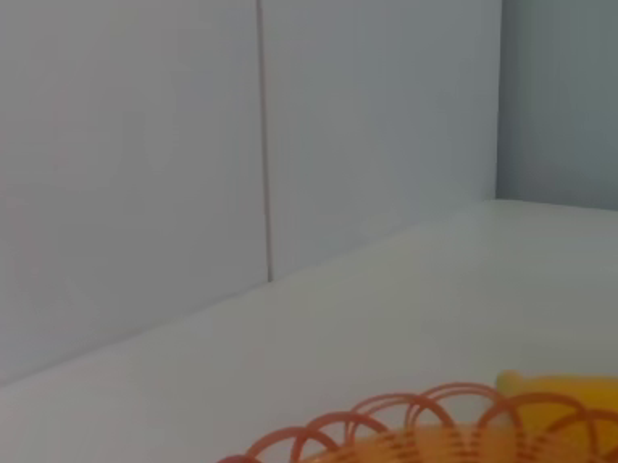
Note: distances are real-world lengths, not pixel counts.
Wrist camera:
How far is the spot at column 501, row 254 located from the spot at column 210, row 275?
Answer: About 24.8 cm, straight-line.
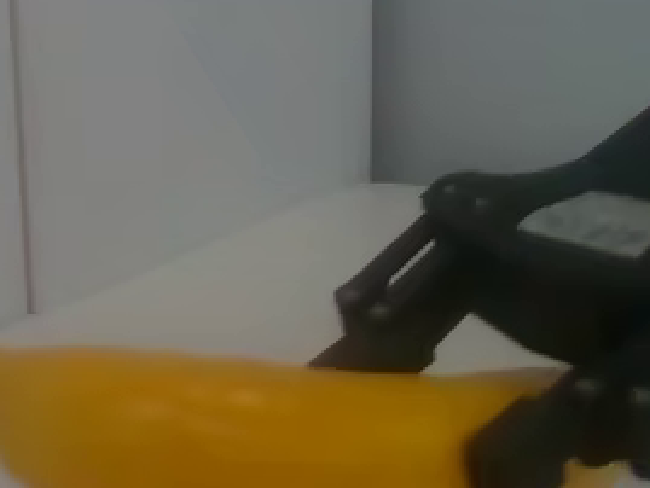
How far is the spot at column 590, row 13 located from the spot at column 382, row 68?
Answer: About 13.5 cm, straight-line.
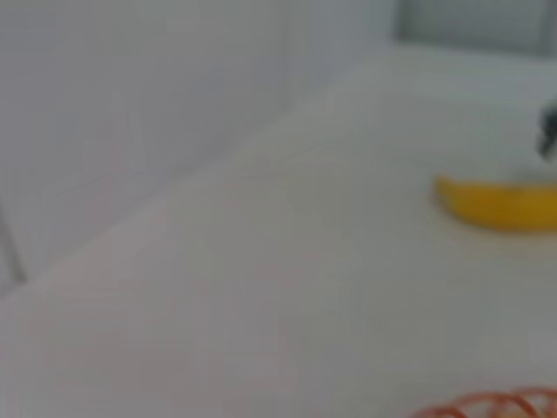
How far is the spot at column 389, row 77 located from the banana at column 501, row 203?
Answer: About 34.8 cm, straight-line.
